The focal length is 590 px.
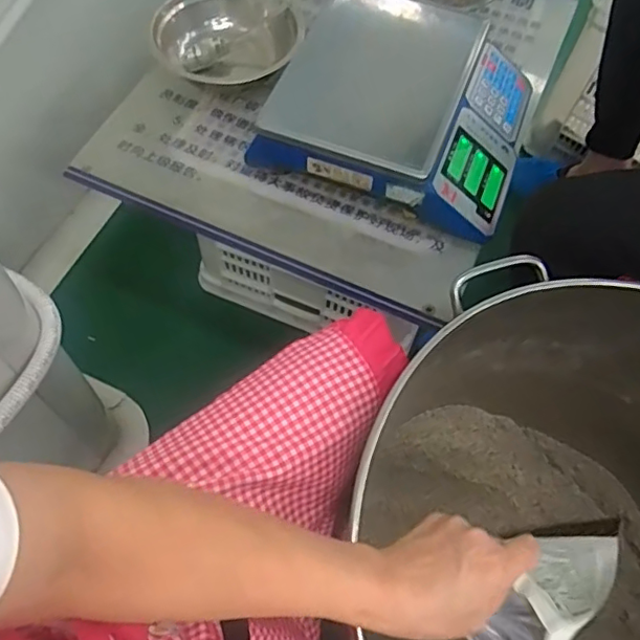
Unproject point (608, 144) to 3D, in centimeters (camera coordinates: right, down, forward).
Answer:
(52.4, -32.0, 108.5)

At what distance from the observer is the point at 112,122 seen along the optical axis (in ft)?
2.84

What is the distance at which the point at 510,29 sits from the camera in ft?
3.30

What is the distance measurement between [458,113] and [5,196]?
74.5 cm

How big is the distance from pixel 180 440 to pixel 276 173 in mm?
429

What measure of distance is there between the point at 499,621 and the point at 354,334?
266 mm

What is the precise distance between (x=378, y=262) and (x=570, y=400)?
33.6 cm

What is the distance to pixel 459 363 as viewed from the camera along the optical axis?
0.69m

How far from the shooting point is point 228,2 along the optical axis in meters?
0.92

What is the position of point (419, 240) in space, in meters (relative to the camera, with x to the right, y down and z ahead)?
(0.131, -0.105, 0.786)

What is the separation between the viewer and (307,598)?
375 millimetres

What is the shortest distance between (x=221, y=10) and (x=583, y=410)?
0.81 metres

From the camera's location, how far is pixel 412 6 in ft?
2.72

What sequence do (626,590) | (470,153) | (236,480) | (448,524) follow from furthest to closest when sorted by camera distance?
(626,590) → (470,153) → (236,480) → (448,524)

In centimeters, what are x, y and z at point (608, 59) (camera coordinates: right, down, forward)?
(46.8, -42.4, 96.8)

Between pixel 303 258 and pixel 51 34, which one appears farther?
pixel 51 34

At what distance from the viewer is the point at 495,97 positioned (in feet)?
2.68

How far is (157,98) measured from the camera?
87.9 cm

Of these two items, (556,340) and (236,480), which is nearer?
(236,480)

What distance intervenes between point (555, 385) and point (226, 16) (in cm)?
74.0

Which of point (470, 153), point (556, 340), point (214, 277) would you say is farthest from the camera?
point (214, 277)

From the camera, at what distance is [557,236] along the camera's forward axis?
73.0 centimetres

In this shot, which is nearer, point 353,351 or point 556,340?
point 353,351
